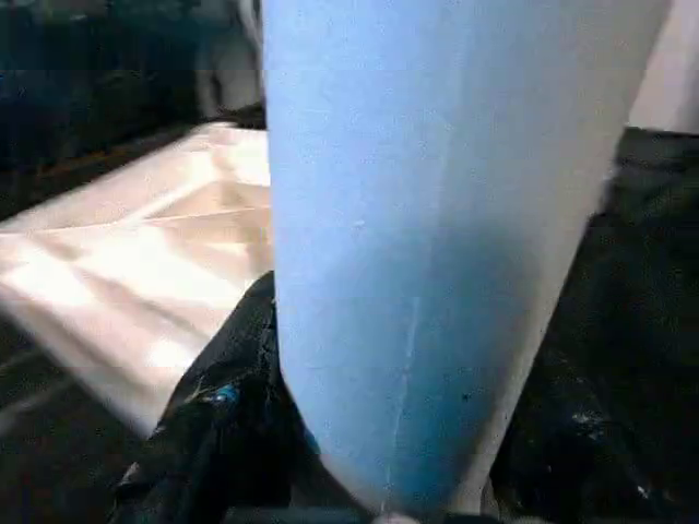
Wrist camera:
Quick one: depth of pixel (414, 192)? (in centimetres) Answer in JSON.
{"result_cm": 4.8}
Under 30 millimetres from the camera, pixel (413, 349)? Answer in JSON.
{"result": false}
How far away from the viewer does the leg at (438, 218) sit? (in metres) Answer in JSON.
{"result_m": 0.049}
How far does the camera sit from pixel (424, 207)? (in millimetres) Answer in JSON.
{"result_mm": 48}
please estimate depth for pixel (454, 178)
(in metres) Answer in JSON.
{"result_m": 0.046}
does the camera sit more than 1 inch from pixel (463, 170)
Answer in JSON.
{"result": true}
